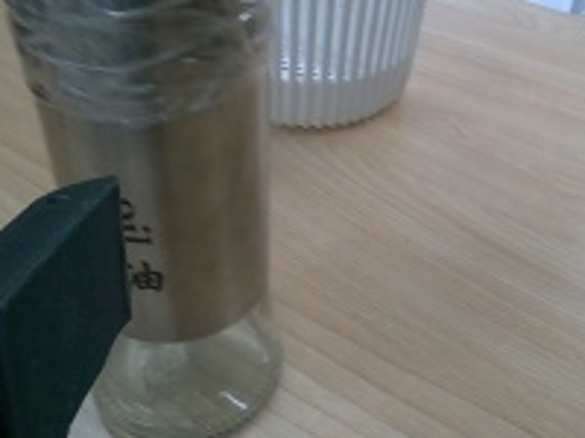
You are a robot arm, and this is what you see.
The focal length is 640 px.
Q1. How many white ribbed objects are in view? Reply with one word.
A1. One

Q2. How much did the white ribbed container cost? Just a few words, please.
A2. Can't tell from the photo.

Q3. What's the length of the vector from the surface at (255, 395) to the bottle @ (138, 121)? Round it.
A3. 11 centimetres

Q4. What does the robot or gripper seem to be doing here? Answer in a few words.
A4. Reaching for an oil bottle, apparently.

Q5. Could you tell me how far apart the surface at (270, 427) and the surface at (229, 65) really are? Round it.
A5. 13 centimetres

